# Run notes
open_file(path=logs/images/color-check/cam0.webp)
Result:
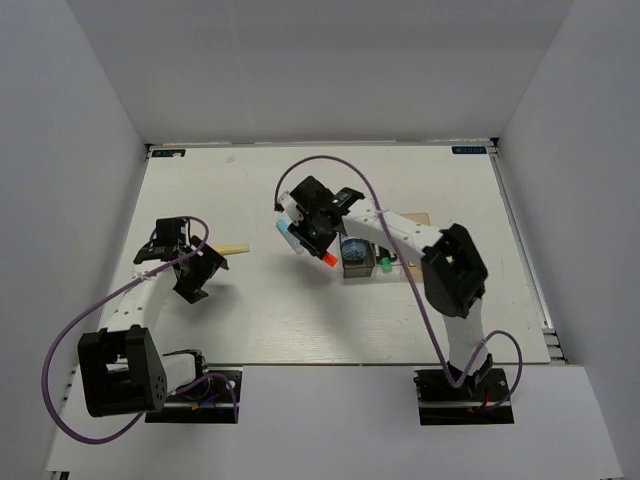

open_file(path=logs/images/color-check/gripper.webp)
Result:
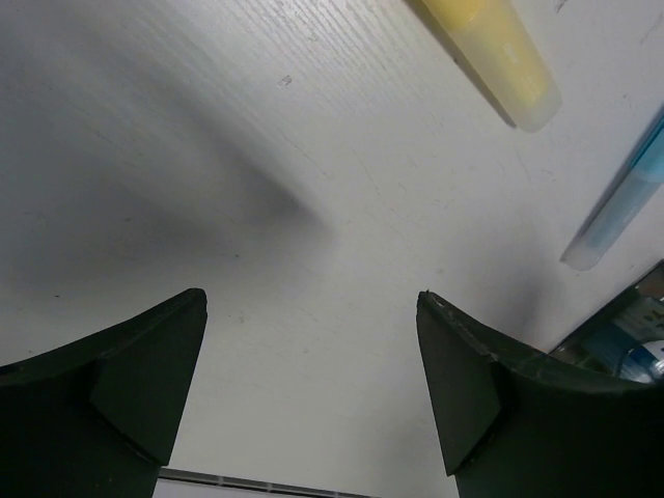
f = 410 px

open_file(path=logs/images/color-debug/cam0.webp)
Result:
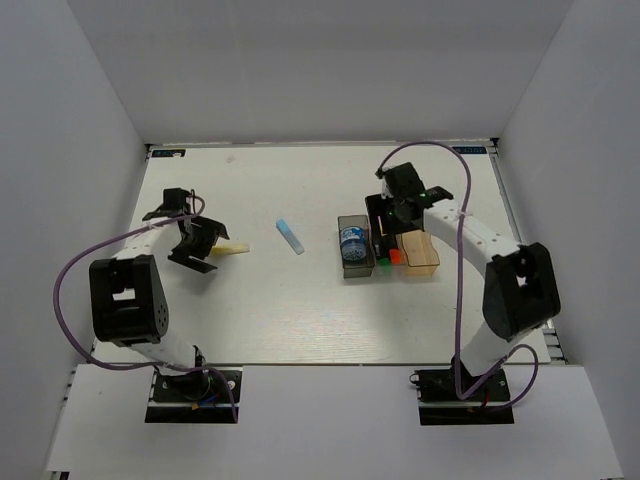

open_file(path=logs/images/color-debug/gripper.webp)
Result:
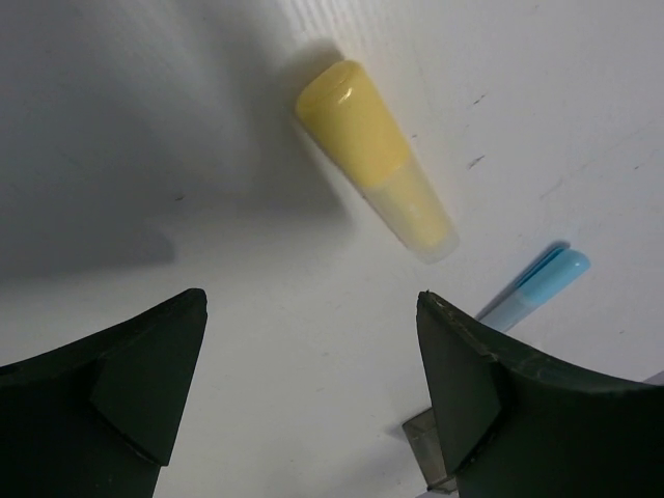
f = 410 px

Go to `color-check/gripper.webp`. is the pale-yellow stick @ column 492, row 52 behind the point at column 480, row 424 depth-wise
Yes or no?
yes
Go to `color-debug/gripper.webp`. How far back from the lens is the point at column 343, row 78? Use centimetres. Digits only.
11.6
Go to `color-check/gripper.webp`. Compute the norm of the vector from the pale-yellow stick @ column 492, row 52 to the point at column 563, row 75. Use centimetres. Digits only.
6.3
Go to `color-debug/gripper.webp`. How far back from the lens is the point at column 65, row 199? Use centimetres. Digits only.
13.0
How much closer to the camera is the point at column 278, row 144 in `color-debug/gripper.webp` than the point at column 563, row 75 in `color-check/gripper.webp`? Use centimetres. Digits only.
5.6
